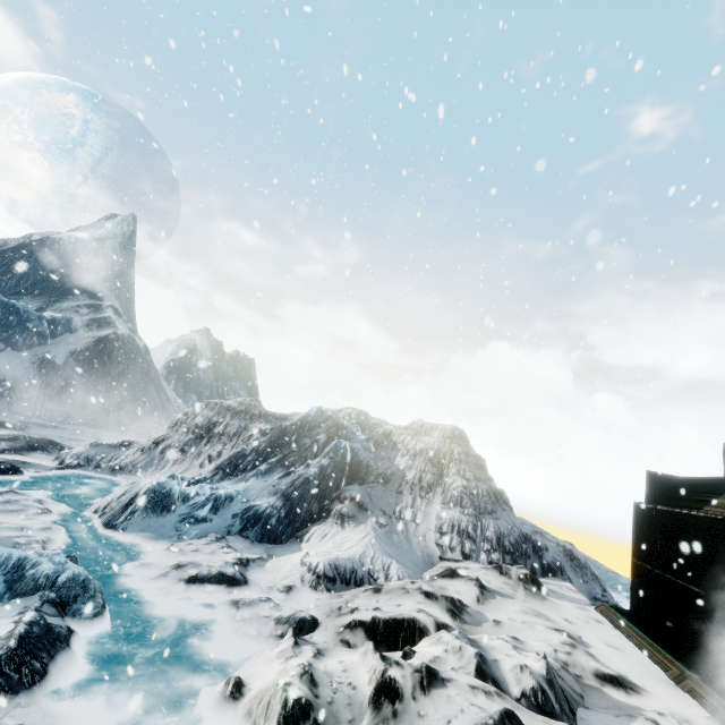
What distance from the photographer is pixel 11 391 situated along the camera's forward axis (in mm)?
29750

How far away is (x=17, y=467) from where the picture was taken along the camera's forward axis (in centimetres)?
1430

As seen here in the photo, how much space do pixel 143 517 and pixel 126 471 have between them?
27.7 ft

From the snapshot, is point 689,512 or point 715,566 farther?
point 689,512

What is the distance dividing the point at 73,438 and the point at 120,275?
43.9 metres

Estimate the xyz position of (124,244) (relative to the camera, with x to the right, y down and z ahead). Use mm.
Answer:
(-39695, -19706, 60344)

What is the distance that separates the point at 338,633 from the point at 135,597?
412 centimetres

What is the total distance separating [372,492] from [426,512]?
225cm

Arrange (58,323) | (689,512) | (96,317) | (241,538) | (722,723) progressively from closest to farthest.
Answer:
(722,723), (689,512), (241,538), (58,323), (96,317)

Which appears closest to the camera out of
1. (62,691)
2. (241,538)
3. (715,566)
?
(62,691)

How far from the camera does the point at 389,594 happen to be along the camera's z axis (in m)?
7.93

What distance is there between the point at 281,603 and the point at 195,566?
219 cm

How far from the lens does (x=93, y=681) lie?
4.99 metres

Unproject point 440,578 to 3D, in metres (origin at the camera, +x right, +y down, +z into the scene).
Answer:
(2.05, 5.70, 9.58)

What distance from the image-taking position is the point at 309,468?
47.2 feet

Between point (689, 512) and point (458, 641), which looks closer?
point (458, 641)

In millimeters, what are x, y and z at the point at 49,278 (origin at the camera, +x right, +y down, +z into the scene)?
(-42096, -11342, 48719)

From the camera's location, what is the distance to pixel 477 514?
13312 millimetres

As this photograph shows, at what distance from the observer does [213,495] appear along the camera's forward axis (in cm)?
1209

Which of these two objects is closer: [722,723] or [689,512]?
[722,723]

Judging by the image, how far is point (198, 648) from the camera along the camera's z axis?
6.13 meters

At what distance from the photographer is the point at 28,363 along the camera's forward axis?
32969mm

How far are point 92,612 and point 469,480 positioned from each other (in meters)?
12.3
